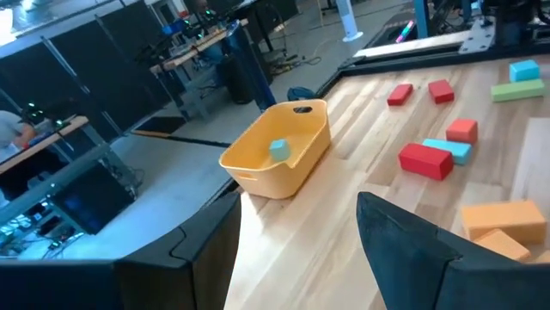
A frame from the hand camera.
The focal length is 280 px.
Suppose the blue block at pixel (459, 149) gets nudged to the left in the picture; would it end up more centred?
Yes.
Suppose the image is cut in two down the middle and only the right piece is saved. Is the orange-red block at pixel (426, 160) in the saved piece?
Yes.
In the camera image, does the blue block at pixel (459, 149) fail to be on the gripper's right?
No.
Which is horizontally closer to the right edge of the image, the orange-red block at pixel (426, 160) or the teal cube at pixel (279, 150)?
The orange-red block.
